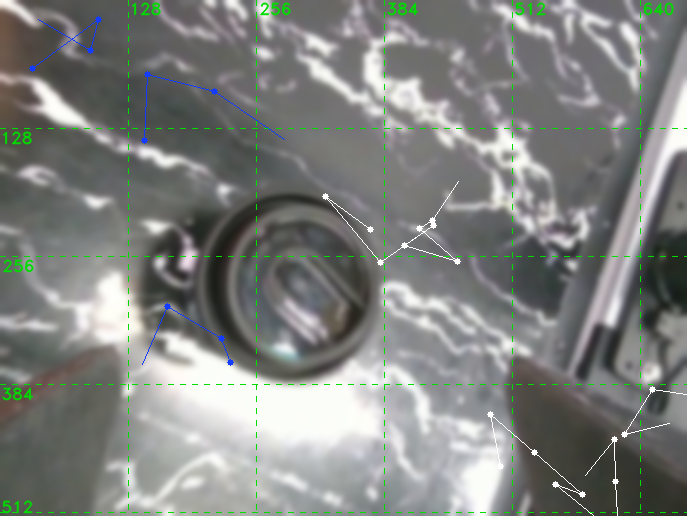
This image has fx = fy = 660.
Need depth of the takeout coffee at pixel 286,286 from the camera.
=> 0.288m
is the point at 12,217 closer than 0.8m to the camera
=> Yep
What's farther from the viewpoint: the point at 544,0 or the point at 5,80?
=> The point at 544,0
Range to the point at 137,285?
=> 0.361m
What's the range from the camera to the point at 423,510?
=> 0.427m
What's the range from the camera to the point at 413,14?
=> 0.456m
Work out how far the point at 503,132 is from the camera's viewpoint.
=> 0.480m
